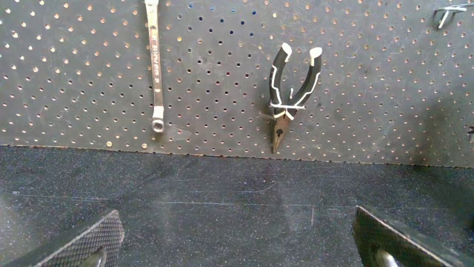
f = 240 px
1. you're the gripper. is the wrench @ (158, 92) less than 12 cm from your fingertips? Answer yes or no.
No
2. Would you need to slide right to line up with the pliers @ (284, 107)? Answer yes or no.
Yes
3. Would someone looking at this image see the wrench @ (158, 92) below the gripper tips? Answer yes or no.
No
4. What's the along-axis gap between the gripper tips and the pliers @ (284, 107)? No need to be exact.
23 cm
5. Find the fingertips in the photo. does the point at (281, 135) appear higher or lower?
Higher
